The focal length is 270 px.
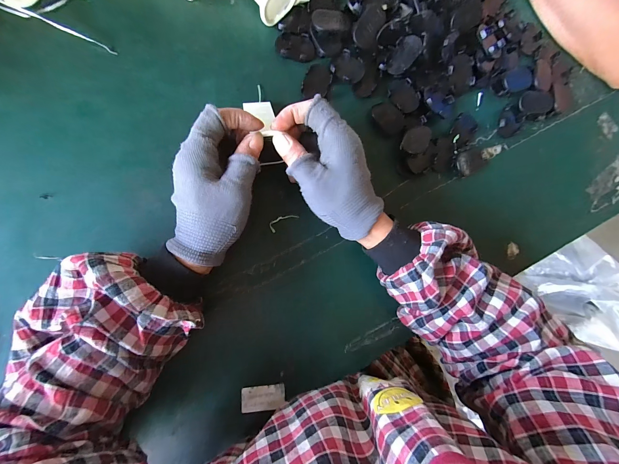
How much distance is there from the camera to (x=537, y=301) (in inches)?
10.20

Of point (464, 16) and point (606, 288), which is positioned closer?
point (464, 16)

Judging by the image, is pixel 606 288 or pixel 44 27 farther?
pixel 606 288

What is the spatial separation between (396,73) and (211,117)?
0.743 feet

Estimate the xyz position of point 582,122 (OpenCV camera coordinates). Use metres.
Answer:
(0.379, -0.152, 0.368)

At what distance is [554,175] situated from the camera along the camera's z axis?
1.194ft

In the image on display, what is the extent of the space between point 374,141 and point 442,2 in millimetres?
178

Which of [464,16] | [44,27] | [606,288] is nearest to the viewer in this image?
[44,27]

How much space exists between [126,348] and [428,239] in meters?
0.266

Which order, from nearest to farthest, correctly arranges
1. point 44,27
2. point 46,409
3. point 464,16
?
1. point 46,409
2. point 44,27
3. point 464,16

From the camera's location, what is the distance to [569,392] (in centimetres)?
21.2

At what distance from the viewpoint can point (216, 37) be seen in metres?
0.294

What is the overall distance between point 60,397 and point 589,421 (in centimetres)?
37.8

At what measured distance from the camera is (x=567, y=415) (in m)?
0.197

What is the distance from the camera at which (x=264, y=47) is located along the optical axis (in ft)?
0.985

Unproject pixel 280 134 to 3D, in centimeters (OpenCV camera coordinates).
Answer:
(-2.5, -8.5, 23.2)

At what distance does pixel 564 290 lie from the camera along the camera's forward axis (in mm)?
776

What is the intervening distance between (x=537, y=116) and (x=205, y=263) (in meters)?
0.443

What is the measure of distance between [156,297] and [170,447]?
170 mm

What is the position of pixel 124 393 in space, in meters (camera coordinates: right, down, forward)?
(-0.148, 0.129, 0.212)

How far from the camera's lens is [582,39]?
1.130ft

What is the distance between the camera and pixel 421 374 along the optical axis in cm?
42.0

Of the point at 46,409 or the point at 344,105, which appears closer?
the point at 46,409
